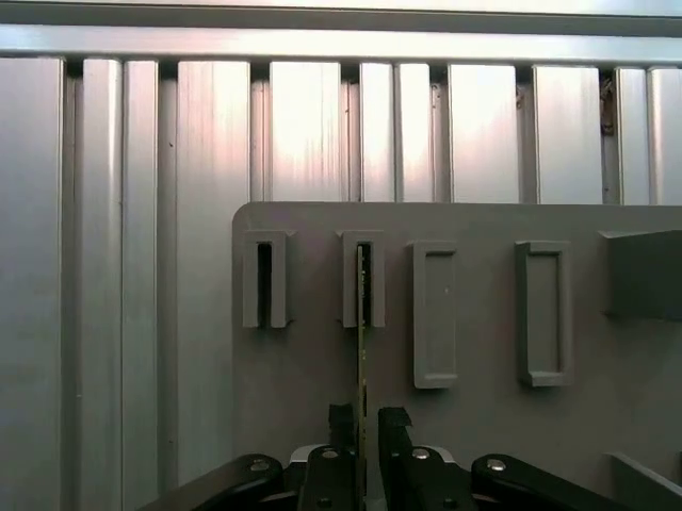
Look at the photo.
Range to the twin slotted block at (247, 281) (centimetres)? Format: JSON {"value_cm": 15.6}
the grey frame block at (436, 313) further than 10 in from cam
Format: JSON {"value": false}
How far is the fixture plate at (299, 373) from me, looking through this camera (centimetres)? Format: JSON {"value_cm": 17.4}
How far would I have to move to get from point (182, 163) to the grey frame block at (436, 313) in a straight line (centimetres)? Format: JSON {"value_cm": 12.5}
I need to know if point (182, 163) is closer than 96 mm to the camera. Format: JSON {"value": false}
